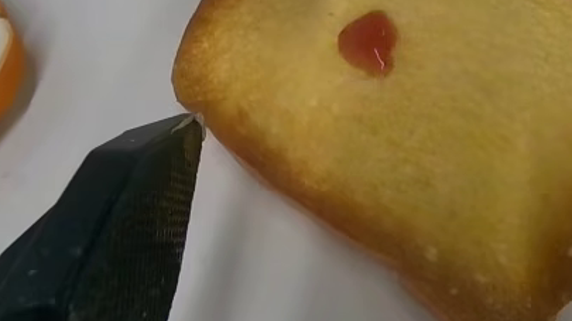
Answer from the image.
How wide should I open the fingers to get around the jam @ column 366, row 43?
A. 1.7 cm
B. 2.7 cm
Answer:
A. 1.7 cm
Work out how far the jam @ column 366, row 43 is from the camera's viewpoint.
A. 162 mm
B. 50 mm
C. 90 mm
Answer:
A. 162 mm
